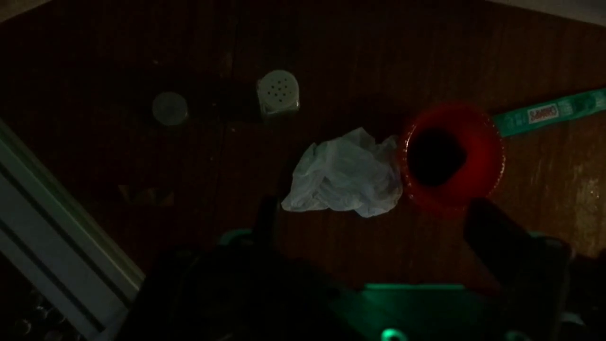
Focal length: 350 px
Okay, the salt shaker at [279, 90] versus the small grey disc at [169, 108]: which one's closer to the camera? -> salt shaker
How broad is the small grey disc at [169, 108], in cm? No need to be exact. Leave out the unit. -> 4
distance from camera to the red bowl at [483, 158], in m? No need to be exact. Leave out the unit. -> 0.48
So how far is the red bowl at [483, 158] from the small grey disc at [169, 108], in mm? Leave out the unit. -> 422
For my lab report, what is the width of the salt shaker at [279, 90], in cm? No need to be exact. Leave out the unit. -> 4
